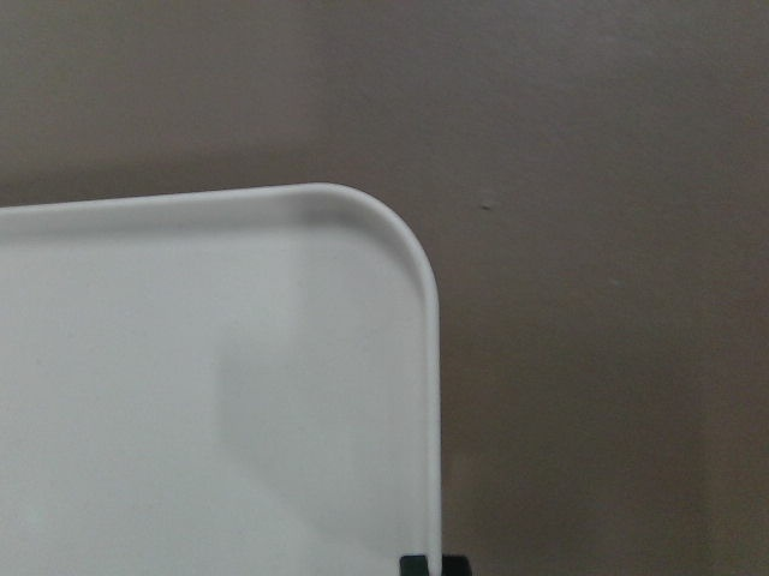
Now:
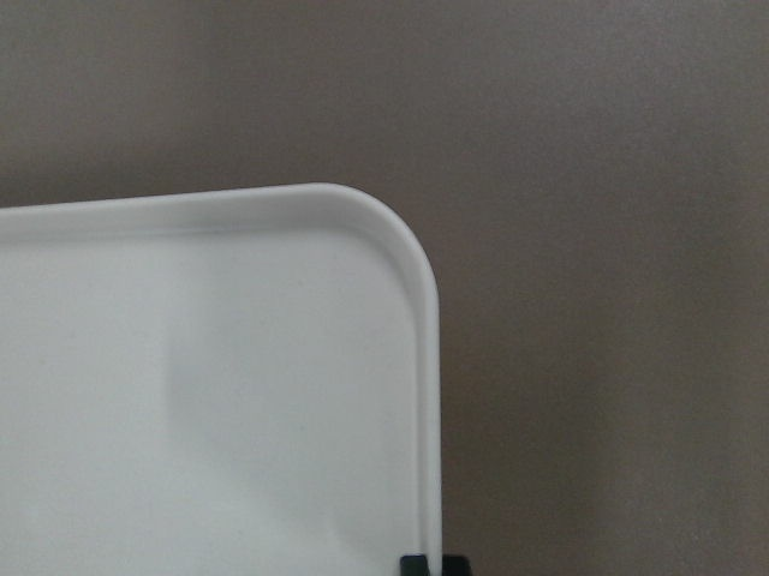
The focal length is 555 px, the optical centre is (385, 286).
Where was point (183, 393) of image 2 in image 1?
out of view
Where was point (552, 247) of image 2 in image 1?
out of view
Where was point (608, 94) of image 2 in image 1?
out of view
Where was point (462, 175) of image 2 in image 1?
out of view
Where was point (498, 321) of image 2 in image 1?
out of view
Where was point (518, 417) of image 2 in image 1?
out of view
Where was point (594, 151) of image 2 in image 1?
out of view
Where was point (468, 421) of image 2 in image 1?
out of view
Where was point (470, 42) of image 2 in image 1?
out of view
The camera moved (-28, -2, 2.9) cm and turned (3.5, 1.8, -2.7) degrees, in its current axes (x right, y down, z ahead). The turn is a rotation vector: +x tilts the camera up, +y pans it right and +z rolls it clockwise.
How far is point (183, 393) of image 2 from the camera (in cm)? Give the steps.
Match in image 1: out of view, so can't triangulate
Estimated depth ≈ 21.9 cm
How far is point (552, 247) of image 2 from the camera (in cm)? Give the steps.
Match in image 1: out of view, so can't triangulate
Estimated depth ≈ 22.1 cm
